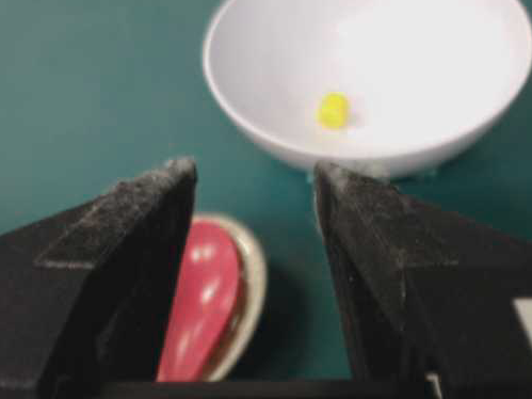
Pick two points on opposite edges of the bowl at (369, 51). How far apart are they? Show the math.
True size ≈ 15.2 cm
Edges: (204, 40), (529, 74)
Apparent size = √((529 - 204)² + (74 - 40)²) = 327 px
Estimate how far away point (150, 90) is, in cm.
42.0
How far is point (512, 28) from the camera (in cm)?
34.1
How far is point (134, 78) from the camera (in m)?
0.429
